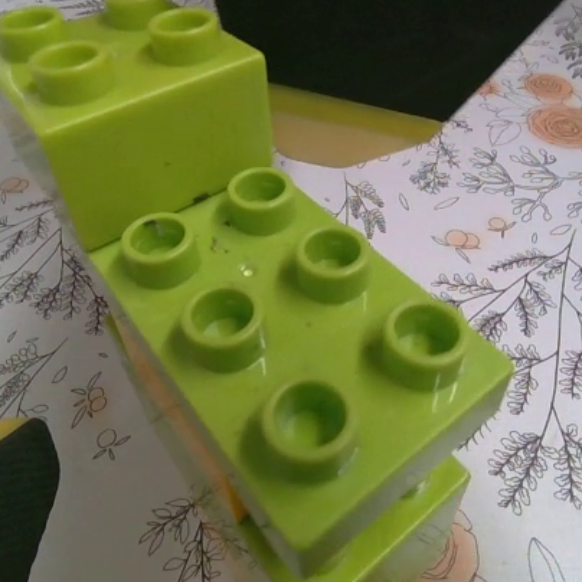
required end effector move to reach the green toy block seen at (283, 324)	left 0.6 centimetres; up 3.2 centimetres; back 1.2 centimetres
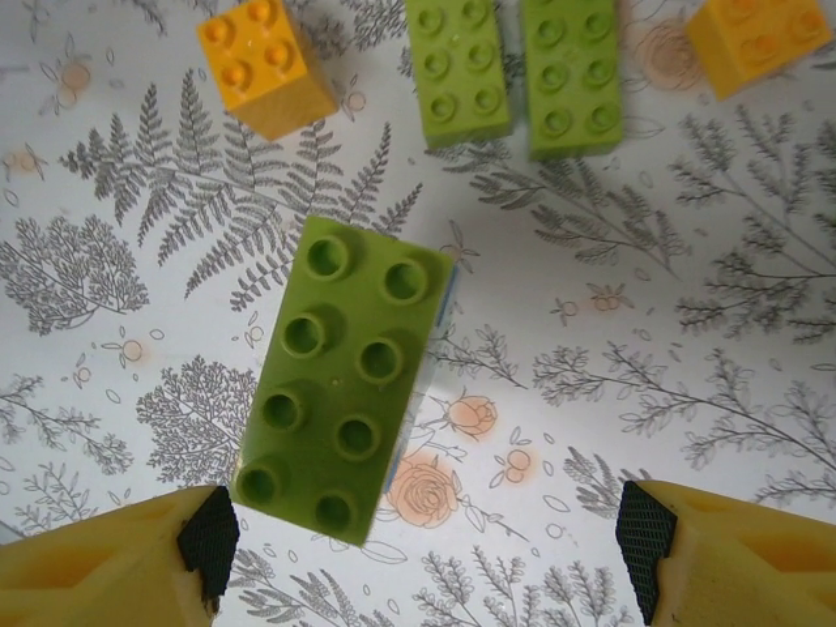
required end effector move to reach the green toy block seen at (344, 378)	left 1.7 centimetres; up 1.7 centimetres; forward 1.8 centimetres
